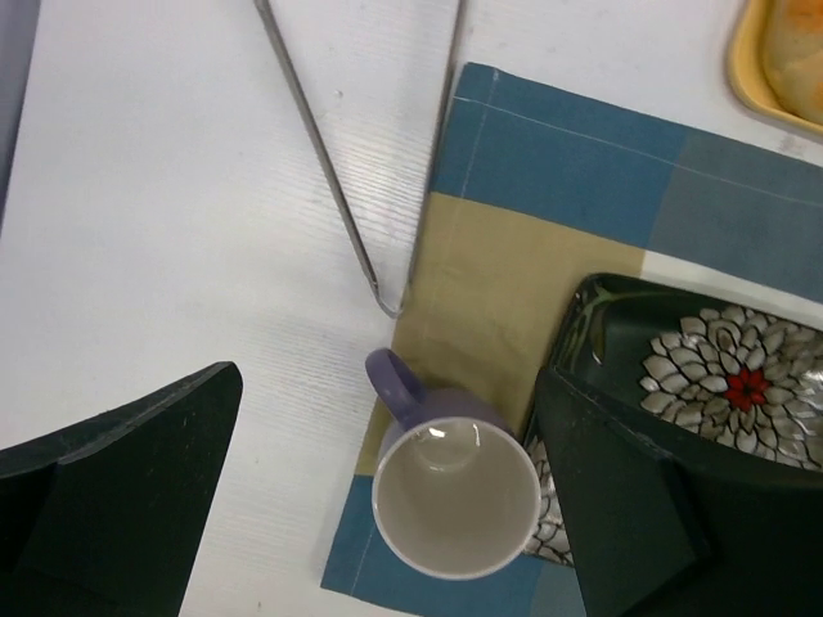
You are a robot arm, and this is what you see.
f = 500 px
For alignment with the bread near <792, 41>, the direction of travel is right.
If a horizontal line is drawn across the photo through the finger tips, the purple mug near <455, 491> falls below it.
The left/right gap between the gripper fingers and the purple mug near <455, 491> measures 0.04 m to the right.
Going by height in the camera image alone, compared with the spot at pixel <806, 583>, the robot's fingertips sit higher.
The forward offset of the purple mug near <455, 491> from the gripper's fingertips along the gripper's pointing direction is 0.03 m.
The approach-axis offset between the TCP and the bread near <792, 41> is 0.22 m.
